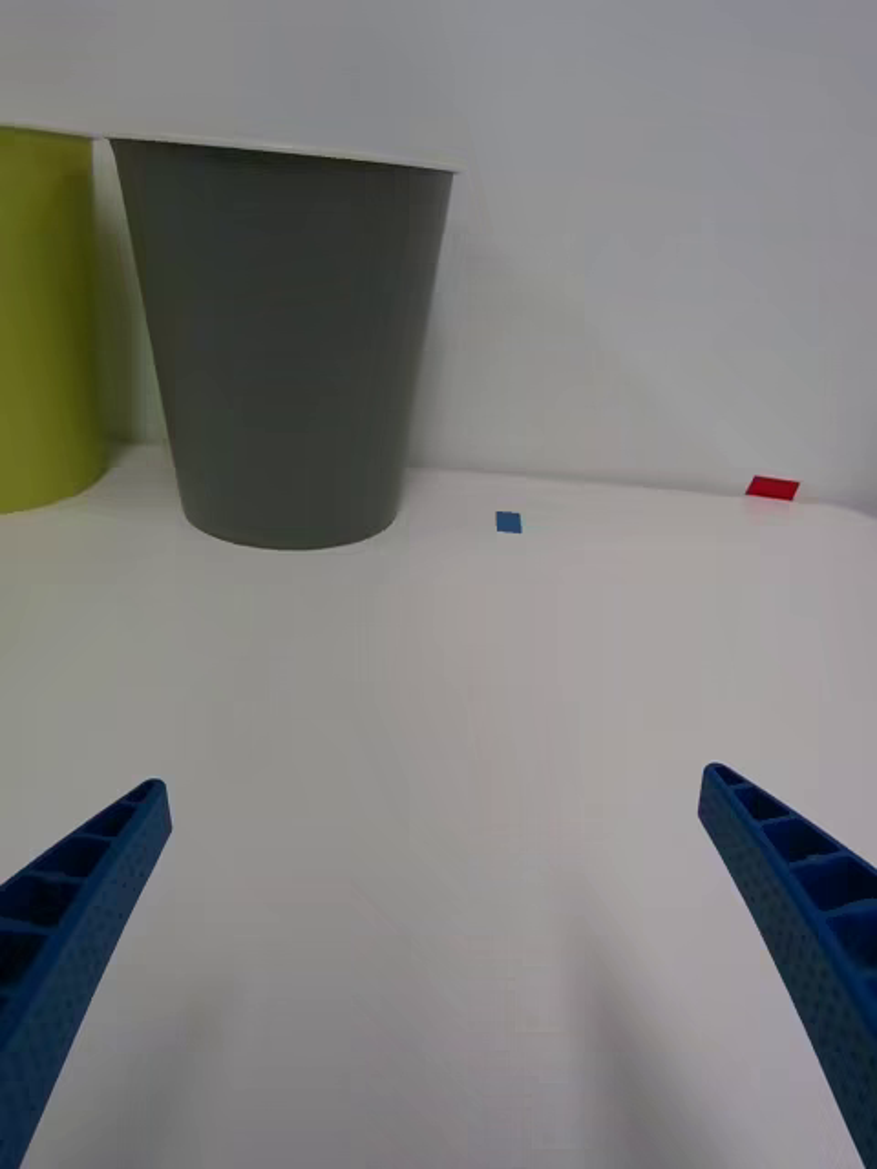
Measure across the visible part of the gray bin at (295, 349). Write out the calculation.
Actual size ≈ 22.6 cm
Edges: (251, 544), (282, 151)
Apparent size = √((282 − 251)² + (544 − 151)²) = 394 px
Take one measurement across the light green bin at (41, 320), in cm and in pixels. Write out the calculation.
Actual size ≈ 22.5 cm
Edges: (54, 136), (54, 503)
Apparent size = 503 − 136 = 367 px
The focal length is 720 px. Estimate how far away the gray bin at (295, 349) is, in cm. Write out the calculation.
Distance = focal length × actual size / apparent size = 720 × 22.6 / 394 = 41.3 cm
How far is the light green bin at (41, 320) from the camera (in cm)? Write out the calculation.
Distance = focal length × actual size / apparent size = 720 × 22.5 / 367 = 44.1 cm
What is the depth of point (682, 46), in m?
0.487
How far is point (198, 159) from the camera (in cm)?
34.2
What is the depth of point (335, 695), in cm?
34.0
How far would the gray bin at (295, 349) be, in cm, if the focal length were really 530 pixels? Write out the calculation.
Distance = focal length × actual size / apparent size = 530 × 22.6 / 394 = 30.4 cm
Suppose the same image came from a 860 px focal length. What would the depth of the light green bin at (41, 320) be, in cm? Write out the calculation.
Distance = focal length × actual size / apparent size = 860 × 22.5 / 367 = 52.7 cm
